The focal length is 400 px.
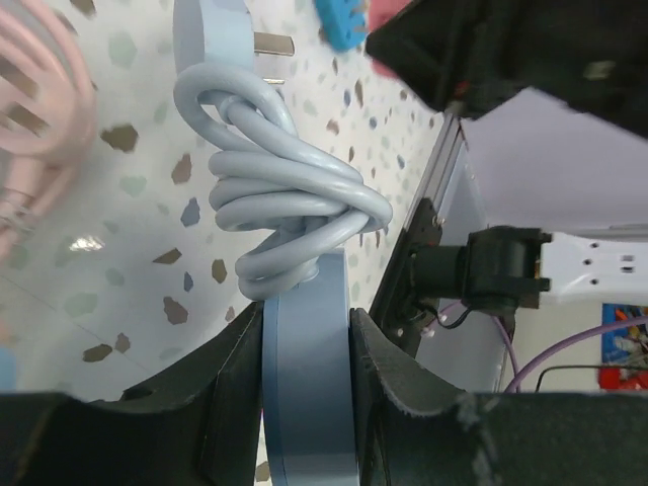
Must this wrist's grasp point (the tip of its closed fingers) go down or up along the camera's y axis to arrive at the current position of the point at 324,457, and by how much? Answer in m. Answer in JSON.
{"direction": "down", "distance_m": 0.032}

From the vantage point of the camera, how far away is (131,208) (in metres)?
0.210

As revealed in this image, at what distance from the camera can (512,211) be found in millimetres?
739

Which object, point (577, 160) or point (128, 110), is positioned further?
point (577, 160)

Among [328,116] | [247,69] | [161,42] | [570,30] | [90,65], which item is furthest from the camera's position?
[328,116]

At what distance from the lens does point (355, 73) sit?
15.51 inches

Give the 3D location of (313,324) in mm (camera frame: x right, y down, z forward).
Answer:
(-5, 23, 115)

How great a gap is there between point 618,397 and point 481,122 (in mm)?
665

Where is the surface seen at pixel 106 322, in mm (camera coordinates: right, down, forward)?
(-114, 39, 200)

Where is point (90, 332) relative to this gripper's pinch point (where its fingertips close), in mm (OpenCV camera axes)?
(-111, 18, 45)

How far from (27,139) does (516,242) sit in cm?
38.2

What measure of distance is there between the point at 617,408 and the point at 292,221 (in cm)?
9.7

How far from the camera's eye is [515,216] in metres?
0.745

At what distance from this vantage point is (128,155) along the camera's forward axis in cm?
20.9

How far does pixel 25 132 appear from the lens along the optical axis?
153mm

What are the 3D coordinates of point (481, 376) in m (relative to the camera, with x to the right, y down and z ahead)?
(0.283, 0.244, 0.737)

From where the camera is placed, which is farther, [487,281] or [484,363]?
[484,363]

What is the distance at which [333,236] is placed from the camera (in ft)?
0.370

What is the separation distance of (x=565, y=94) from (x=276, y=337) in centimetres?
16.3

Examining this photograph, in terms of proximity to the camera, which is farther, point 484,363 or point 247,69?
point 484,363

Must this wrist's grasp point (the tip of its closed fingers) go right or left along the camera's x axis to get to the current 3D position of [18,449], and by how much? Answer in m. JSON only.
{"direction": "left", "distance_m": 0.019}

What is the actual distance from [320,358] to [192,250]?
158 millimetres

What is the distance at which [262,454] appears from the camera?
0.947 ft

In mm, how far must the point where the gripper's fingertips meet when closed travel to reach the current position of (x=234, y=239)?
136

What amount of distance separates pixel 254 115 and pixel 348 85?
30.3cm

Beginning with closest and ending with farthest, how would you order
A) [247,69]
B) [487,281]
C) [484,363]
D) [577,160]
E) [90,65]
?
[247,69] → [90,65] → [487,281] → [577,160] → [484,363]

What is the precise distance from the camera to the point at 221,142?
0.391ft
